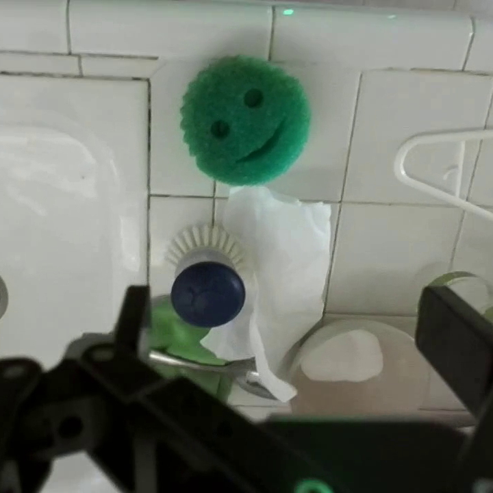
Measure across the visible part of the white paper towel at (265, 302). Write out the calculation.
True size: about 14.2 cm
Edge pixels: (256, 361), (284, 197)
Size in pixels = sqrt((284 - 256)^2 + (361 - 197)^2) = 166 px
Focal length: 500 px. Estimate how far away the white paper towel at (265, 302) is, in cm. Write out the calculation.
Depth = focal length * true size / size in pixels = 500 * 14.2 / 166 = 42.8 cm
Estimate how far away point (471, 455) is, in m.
0.076
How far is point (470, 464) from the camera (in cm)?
7.4
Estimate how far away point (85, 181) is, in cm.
60.5
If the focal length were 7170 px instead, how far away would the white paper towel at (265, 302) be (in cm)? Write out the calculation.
Depth = focal length * true size / size in pixels = 7170 * 14.2 / 166 = 613.3 cm
